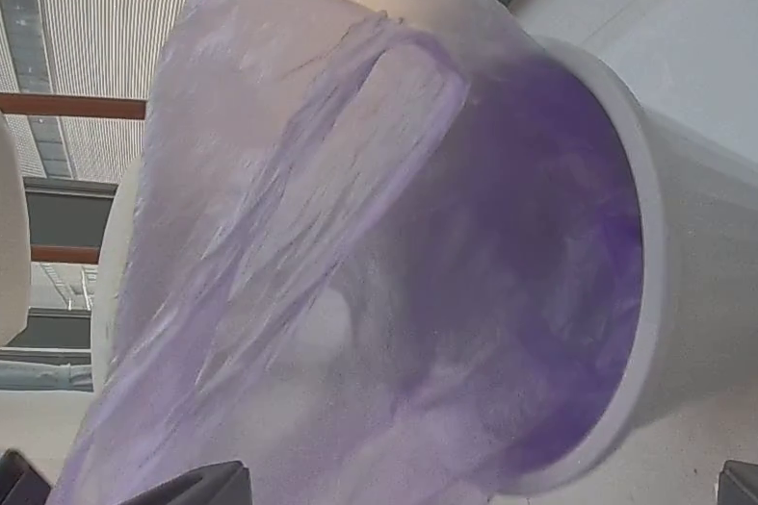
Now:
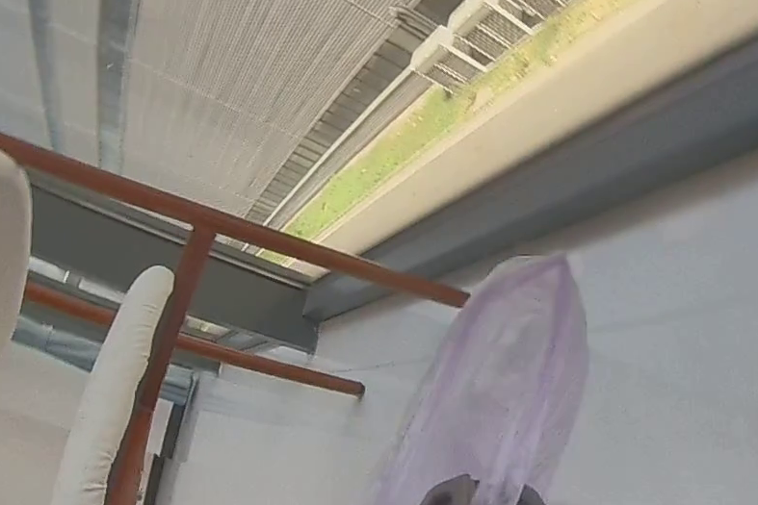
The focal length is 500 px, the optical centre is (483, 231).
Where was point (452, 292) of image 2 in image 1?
hidden
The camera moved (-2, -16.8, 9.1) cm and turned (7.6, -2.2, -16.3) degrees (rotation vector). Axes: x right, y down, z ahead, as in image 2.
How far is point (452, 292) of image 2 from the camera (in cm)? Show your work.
Same point in image 1: hidden, so can't triangulate
Depth ≈ 69.4 cm
